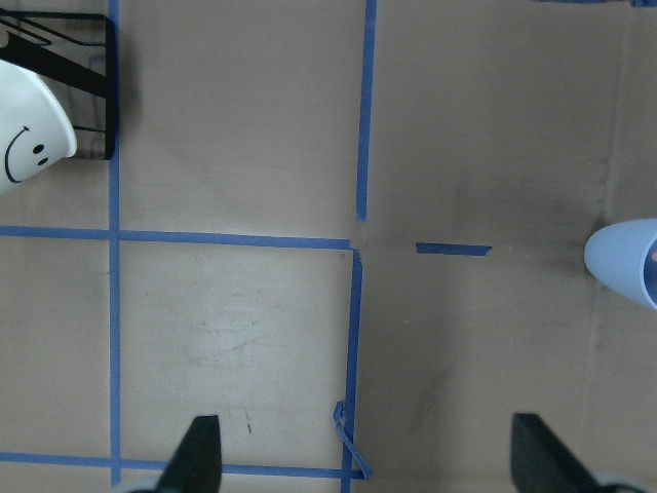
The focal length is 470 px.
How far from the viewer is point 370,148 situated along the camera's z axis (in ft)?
1.483

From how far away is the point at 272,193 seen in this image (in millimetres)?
457

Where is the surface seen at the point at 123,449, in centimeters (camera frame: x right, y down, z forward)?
(-21.6, 21.0, 48.8)

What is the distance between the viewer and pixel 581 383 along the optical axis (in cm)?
47.6

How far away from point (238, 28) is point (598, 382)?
1.615ft

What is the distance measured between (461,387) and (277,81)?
1.146 ft

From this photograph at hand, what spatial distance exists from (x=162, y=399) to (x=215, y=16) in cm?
37.5

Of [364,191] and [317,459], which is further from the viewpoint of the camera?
[317,459]

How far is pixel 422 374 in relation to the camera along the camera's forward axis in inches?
18.77

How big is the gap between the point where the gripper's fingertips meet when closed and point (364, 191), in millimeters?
317

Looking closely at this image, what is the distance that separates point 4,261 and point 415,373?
0.422m

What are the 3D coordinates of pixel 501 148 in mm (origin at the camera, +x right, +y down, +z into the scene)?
(160, -93, 451)

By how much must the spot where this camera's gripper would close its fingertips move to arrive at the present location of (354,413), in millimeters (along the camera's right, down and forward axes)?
(10, 112, 321)

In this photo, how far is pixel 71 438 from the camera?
48.7cm

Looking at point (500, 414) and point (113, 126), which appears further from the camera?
point (500, 414)

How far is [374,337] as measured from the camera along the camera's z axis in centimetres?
47.3

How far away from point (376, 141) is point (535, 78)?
0.159 metres

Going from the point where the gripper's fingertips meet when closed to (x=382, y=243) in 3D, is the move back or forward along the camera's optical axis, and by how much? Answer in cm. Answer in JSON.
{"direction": "forward", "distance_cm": 30.2}

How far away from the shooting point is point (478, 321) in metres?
0.470

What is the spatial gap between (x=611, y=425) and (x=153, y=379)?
1.532 feet

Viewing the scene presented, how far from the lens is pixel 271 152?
0.453 m

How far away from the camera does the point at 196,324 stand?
472 mm

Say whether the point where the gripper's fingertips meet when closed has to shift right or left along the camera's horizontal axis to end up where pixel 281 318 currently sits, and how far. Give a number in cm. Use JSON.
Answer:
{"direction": "left", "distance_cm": 6.3}

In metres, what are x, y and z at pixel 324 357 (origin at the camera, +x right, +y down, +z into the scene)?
(-0.008, 0.112, 0.475)
